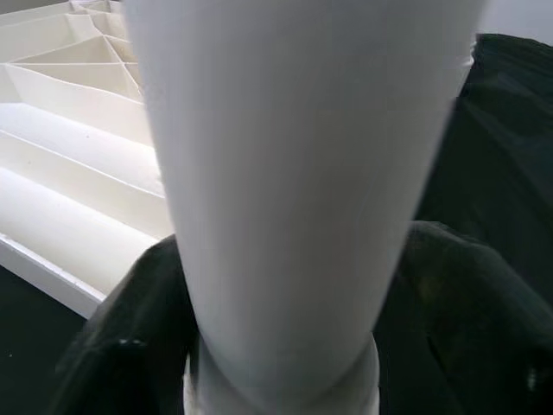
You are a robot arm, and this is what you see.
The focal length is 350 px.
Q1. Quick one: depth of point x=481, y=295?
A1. 0.063 metres.

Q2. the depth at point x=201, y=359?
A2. 0.068 metres.

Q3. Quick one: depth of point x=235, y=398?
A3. 0.067 metres.

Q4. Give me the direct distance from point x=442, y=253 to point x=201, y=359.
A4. 0.053 metres.

